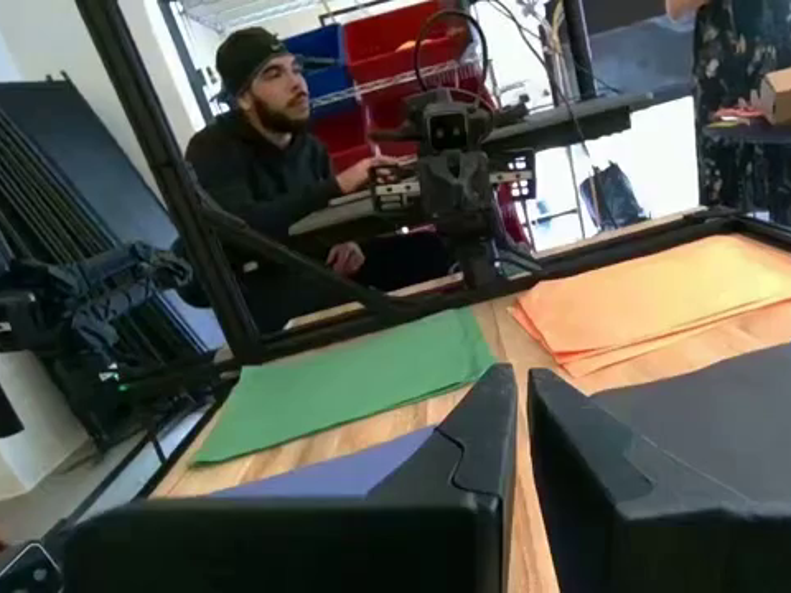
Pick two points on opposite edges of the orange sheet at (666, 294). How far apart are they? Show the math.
True size: about 31.2 cm
Edges: (533, 339), (788, 254)
Size in the image = sqrt((788 - 533)^2 + (339 - 254)^2) = 269 px
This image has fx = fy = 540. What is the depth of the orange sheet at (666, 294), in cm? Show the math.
Depth = focal length * true size / size in the image = 540 * 31.2 / 269 = 62.6 cm
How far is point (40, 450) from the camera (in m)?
2.566
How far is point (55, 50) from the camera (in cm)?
256.9
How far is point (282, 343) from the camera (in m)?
0.780
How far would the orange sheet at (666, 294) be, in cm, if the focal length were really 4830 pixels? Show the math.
Depth = focal length * true size / size in the image = 4830 * 31.2 / 269 = 560.2 cm
